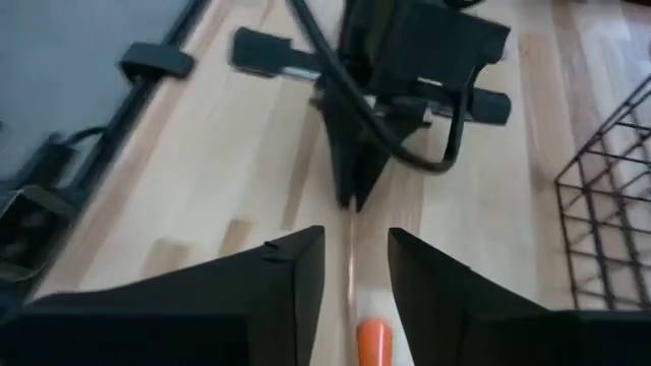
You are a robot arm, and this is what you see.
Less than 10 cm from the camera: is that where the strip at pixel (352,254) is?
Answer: no
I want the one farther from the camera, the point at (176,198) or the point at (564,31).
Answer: the point at (564,31)
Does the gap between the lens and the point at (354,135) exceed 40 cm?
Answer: no
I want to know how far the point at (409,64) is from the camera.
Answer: about 16.0 cm
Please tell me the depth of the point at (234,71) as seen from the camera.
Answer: about 29.3 cm
